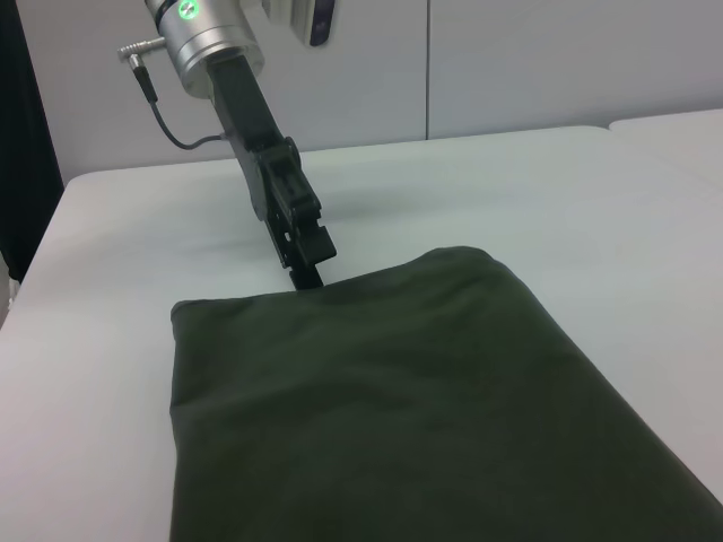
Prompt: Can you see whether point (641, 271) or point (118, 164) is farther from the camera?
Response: Point (118, 164)

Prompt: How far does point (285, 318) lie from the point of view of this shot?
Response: Approximately 43.9 cm

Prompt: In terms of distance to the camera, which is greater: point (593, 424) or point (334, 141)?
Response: Point (334, 141)

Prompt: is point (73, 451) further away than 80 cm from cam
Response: No

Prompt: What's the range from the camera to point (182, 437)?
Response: Approximately 34.4 cm

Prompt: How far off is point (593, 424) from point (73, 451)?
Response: Approximately 26.4 cm

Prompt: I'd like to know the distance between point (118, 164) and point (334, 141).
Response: Approximately 23.9 cm

